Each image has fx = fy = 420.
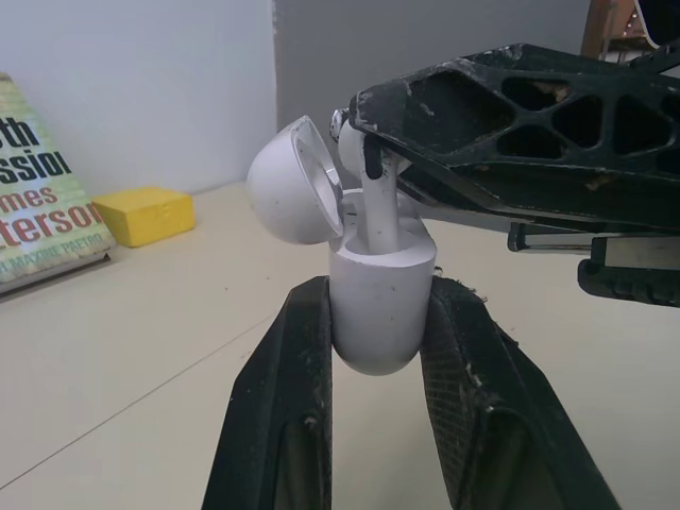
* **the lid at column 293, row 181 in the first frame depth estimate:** 72 millimetres.
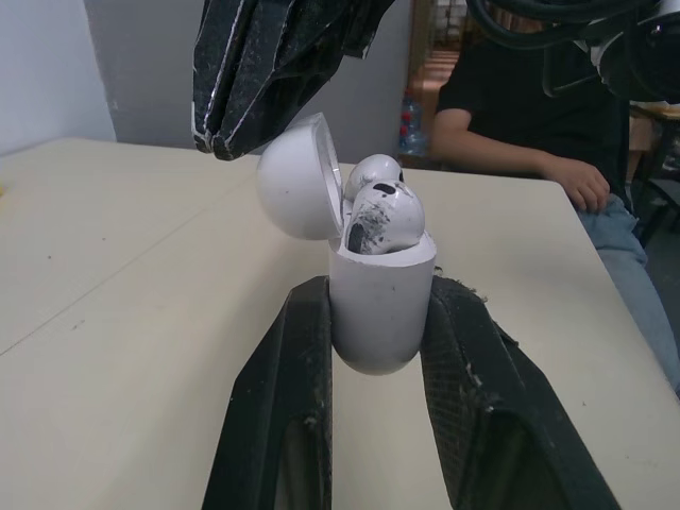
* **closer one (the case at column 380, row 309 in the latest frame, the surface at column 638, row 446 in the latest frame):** The case at column 380, row 309 in the latest frame.
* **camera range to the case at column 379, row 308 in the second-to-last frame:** 77 millimetres.
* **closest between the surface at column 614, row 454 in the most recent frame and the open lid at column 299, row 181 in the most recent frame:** The open lid at column 299, row 181 in the most recent frame.
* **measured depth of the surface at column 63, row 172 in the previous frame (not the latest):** 472 millimetres.
